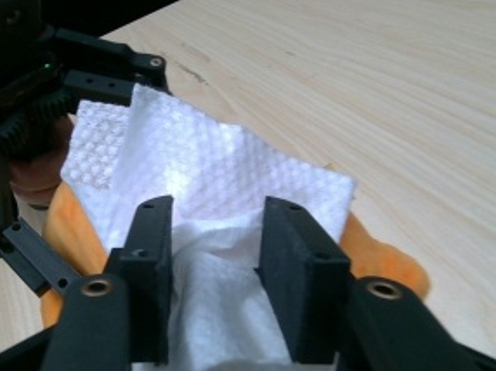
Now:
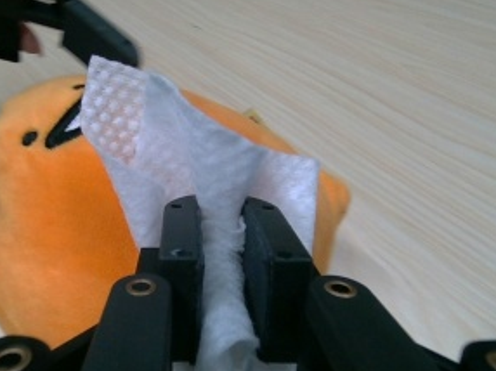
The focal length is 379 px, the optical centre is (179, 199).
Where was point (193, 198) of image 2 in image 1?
moved
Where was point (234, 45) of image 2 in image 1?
[333, 71]
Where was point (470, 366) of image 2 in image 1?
on the gripper
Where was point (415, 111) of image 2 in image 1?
out of view
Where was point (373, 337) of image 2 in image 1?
on the gripper
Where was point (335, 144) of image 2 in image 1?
[460, 180]
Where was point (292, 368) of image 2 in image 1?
on the gripper
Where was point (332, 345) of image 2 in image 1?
on the gripper
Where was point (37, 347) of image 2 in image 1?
on the gripper
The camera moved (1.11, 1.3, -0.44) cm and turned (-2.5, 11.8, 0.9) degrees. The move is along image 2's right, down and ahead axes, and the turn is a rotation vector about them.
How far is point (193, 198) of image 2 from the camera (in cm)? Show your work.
Same point in image 1: it moved, so can't triangulate
Depth by eye ≈ 10.5 cm
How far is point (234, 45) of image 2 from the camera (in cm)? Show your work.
Same point in image 1: (333, 71)
Lens distortion: small
With the camera's turn undone = (333, 71) rotated by (2.5, -11.8, -0.9) degrees = (248, 59)
Parallax in x = 248 - 234 = 14 px
Pixels from centre = 248 - 179 = 69 px
Depth = (focal length · move right - pixels from centre · move ahead) / parallax = (379 · 1.11 - 69 · (-0.44)) / 14 = (420.69 - (-30.36)) / 14 = 451.05 / 14 = 32.2 cm
